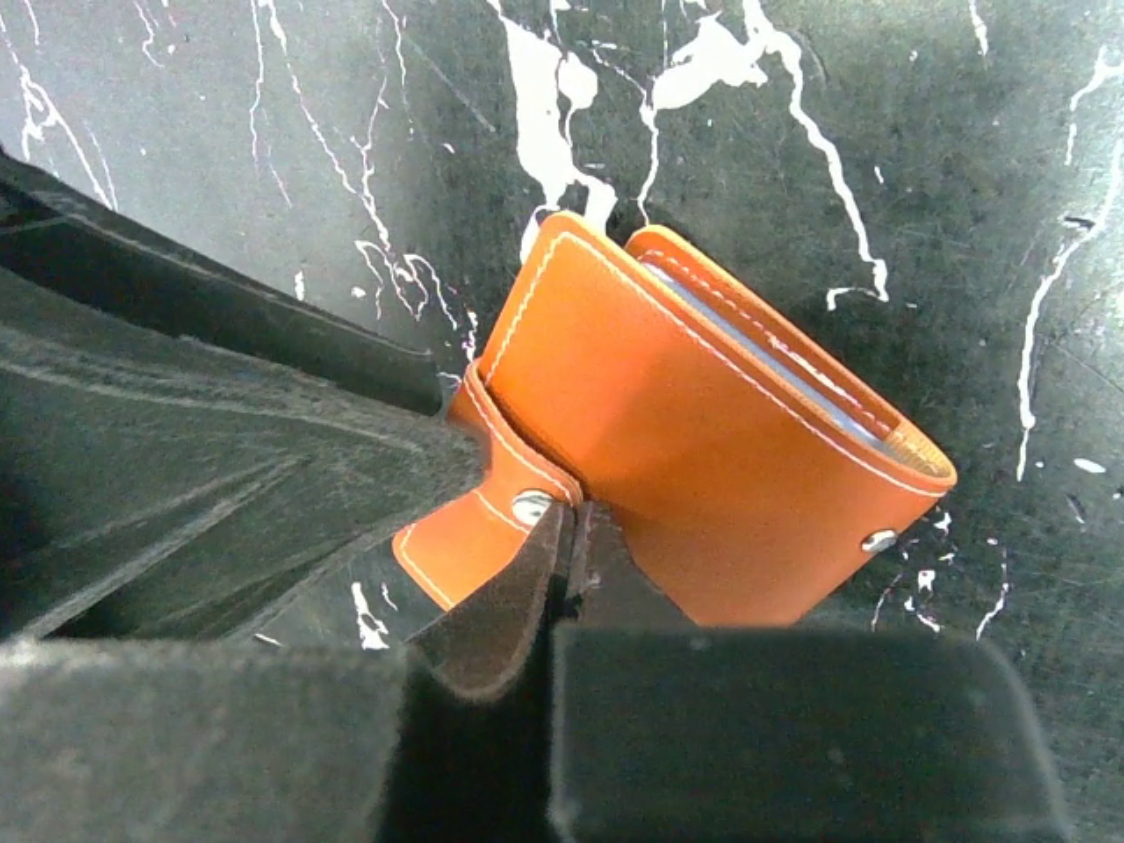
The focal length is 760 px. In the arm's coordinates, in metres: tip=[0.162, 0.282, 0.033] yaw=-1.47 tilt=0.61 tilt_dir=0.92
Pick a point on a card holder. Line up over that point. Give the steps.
Card holder: pixel (654, 403)
Where the gripper would land: (621, 472)
Gap right in the image ≈ 0.014 m
Gap up in the image ≈ 0.027 m
Image right, in the arm's axes = (cos(yaw), sin(yaw)) = (cos(-1.47), sin(-1.47)) = (0.101, -0.995)
Image up, in the arm's axes = (-sin(yaw), cos(yaw)) = (0.995, 0.101)
Move = gap right · image right + gap up · image up = 0.014 · (0.101, -0.995) + 0.027 · (0.995, 0.101) = (0.028, -0.011) m
New position = tip + move = (0.162, 0.282) + (0.028, -0.011) = (0.190, 0.271) m
Distance to move = √(0.028² + (-0.011)²) = 0.030 m
Lined up already (within 0.02 m)? 0.030 ≥ 0.02, so no
